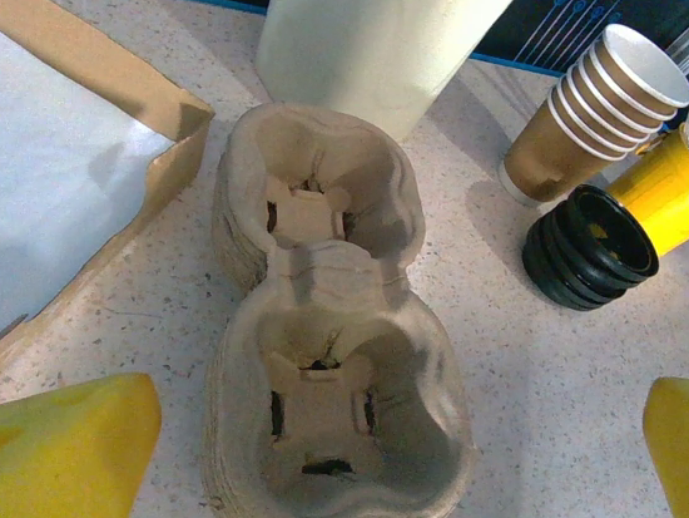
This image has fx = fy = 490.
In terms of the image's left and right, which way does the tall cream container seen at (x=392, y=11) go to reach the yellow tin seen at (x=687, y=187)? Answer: Right
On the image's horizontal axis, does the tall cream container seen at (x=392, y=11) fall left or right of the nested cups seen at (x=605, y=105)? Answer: Left
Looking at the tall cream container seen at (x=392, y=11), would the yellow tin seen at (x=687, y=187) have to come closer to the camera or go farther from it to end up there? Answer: Closer
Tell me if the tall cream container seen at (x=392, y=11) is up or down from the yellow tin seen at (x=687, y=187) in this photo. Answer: Up
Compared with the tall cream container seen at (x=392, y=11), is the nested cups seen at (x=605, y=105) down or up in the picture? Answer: Down
